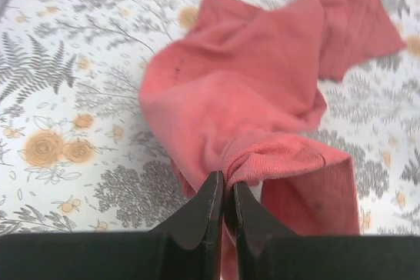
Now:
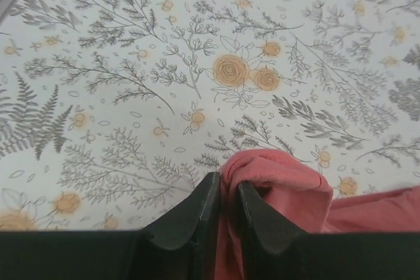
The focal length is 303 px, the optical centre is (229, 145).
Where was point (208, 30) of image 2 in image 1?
out of view
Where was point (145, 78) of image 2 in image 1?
[128, 30]
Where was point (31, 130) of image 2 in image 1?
[48, 74]
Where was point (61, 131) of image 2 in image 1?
[71, 73]
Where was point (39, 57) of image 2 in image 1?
[44, 22]
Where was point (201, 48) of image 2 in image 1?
[168, 5]
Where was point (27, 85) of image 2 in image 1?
[39, 43]
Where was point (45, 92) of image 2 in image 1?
[54, 46]
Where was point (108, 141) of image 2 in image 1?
[106, 76]
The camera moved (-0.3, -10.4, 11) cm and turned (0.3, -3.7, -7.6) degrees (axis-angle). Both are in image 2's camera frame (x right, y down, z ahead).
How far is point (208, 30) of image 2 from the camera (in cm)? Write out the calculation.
Match in image 1: out of view, so can't triangulate
Depth by eye: about 34.1 cm
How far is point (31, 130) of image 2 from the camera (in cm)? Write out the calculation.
Match in image 1: (48, 74)
Lens distortion: small
With the camera's turn undone = (48, 74) rotated by (-0.3, 3.7, 7.6) degrees = (84, 57)
Shift in y = 57 - 130 = -73 px
Pixels from centre = 57 - 145 = -88 px
Depth = (focal length * move down - pixels from centre * move ahead) / shift = (303 * (-10.4) - (-88) * 11) / (-73) = (-3151.2 - (-968)) / (-73) = -2183.2 / (-73) = 29.9 cm
